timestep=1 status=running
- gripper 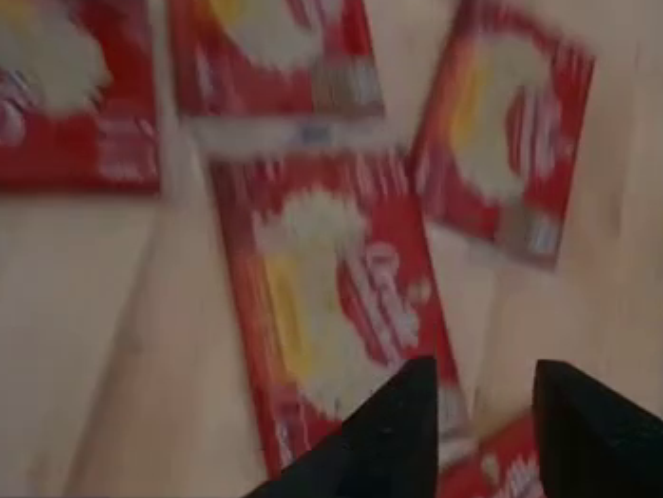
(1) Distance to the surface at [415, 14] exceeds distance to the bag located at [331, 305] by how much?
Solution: 7.3 cm
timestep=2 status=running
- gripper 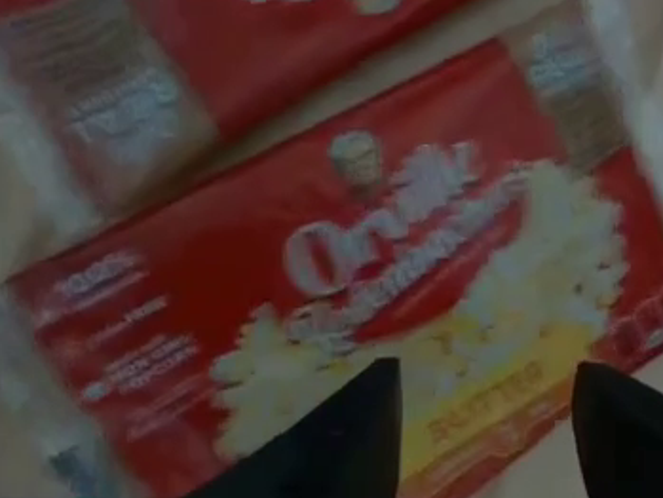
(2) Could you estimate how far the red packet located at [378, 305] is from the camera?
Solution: 14.8 cm
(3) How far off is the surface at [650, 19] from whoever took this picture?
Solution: 18.2 cm
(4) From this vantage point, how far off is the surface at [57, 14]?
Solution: 15.2 cm
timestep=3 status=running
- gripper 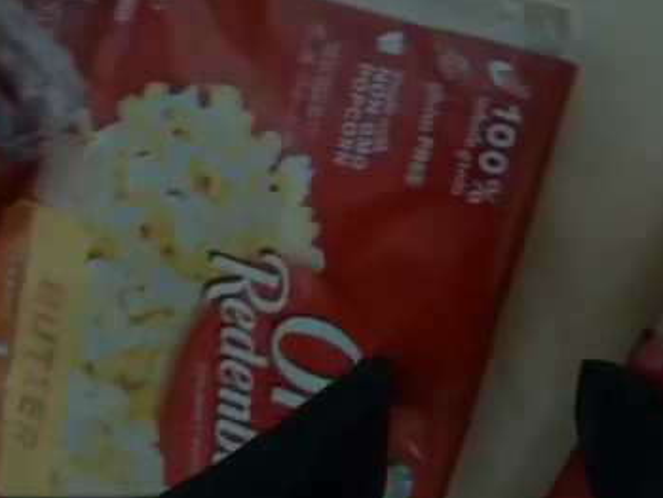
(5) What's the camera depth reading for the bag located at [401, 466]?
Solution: 10.7 cm
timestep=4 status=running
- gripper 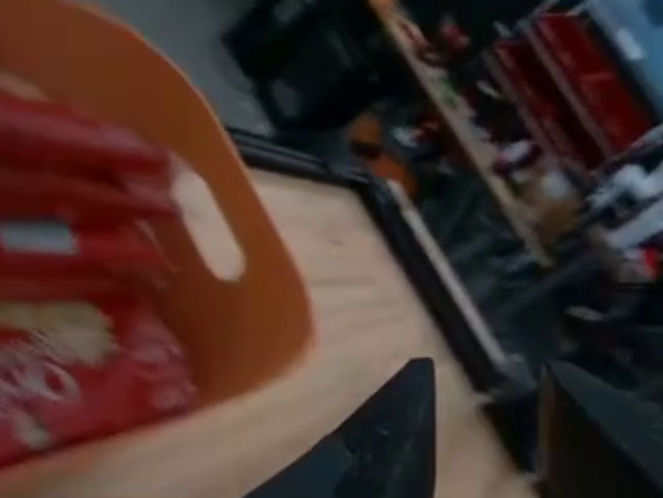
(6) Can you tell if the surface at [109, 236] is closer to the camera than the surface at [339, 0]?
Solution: Yep
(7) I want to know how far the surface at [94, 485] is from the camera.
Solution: 29.1 cm
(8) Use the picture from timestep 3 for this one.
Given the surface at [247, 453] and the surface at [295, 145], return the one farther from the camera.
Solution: The surface at [295, 145]
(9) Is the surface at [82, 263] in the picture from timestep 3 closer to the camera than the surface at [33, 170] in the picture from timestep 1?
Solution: Yep
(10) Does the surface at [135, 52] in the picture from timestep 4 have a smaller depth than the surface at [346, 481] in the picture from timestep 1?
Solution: Nope
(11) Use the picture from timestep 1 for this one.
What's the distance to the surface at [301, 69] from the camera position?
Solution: 33.5 cm
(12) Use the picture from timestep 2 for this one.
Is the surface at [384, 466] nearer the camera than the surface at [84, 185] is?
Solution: Yep
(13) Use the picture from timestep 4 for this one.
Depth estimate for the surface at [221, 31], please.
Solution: 324.1 cm
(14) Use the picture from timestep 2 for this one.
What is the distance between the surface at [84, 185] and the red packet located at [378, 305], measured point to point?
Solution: 7.3 cm
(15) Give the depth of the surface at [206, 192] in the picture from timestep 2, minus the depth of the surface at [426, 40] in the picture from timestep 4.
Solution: -312.6 cm
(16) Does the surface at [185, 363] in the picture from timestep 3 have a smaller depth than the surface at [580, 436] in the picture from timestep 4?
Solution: Nope
